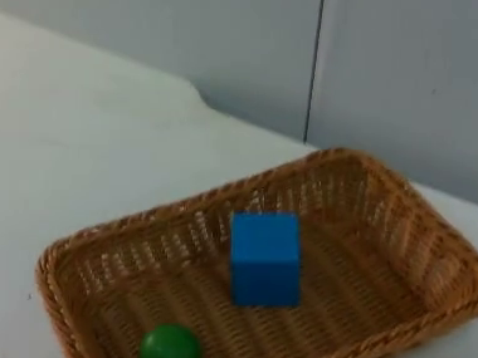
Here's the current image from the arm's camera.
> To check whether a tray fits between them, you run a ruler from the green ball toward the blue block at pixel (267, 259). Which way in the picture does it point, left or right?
Right
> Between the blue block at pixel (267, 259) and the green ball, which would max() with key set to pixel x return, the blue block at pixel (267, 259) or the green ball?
The blue block
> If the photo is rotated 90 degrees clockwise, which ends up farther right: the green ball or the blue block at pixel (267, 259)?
The blue block
